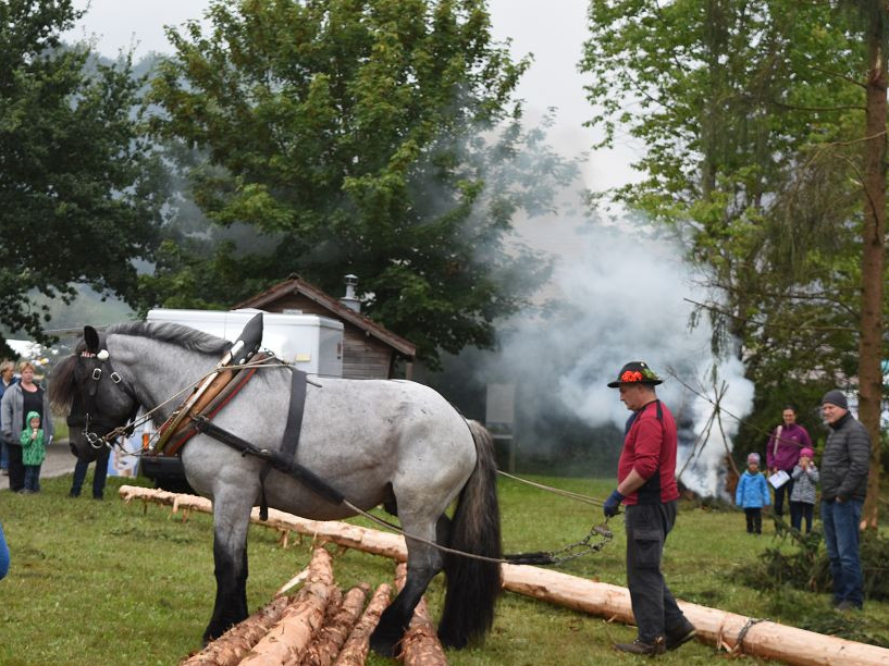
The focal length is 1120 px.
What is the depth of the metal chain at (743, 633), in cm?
751.6
